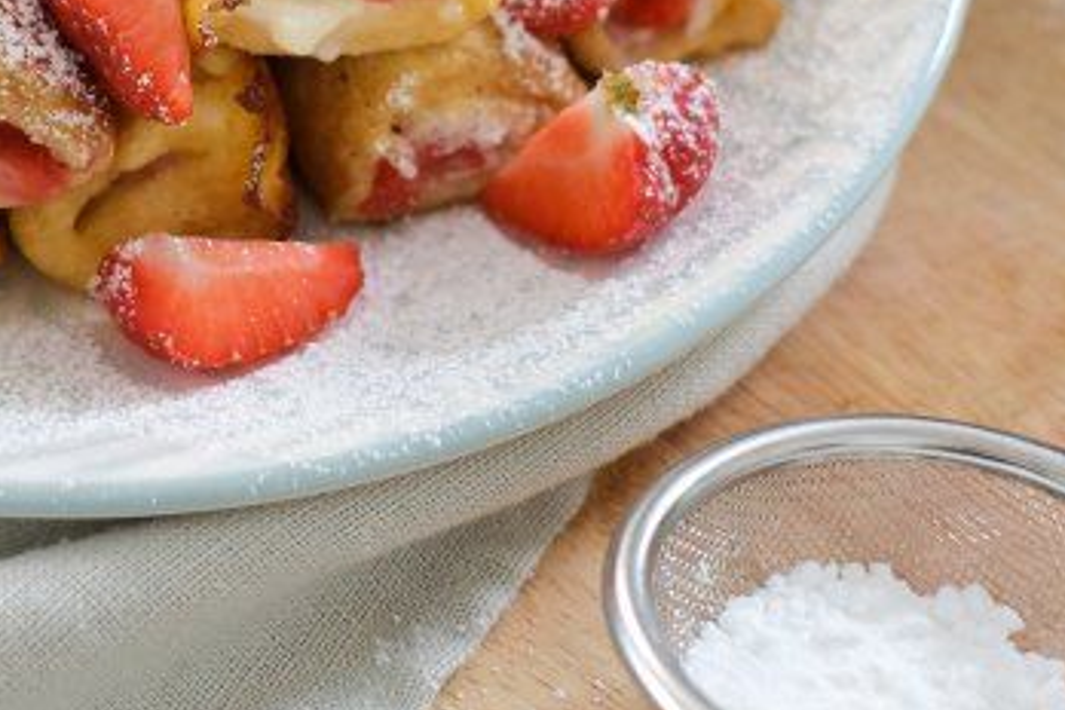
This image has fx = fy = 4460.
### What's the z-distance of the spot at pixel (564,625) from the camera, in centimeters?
56.4 cm.

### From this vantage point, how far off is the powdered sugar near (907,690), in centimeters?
53.0 cm.

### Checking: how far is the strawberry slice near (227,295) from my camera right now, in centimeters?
56.8 cm.

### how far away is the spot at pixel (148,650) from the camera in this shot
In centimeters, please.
55.4 cm.

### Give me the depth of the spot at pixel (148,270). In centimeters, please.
57.0 cm.

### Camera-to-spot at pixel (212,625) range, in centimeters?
55.7 cm.

